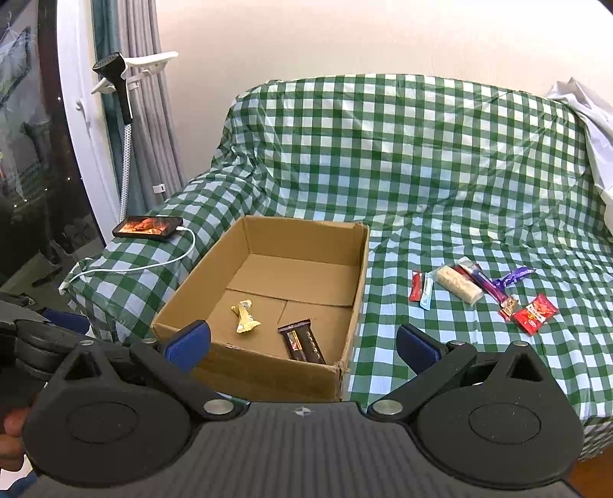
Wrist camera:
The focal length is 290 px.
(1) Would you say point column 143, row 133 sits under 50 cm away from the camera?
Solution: no
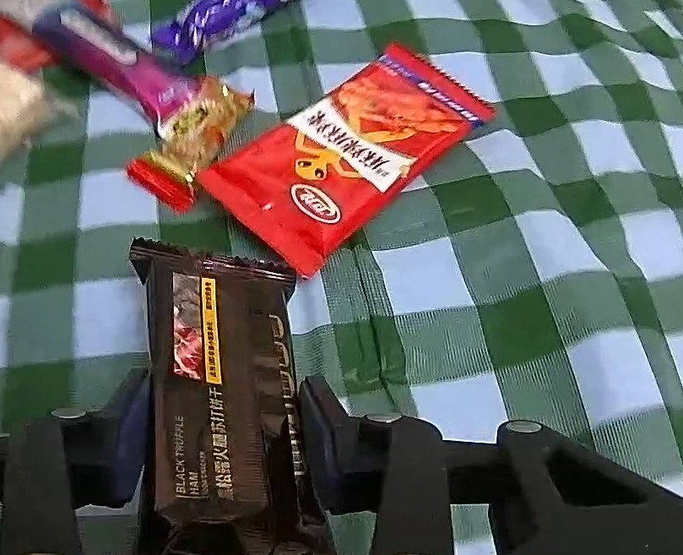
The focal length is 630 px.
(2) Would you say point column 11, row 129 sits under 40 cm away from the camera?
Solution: yes
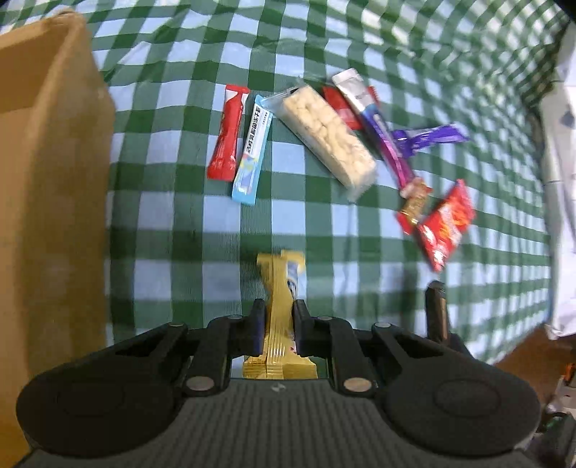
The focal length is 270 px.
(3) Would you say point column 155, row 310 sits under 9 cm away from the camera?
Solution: no
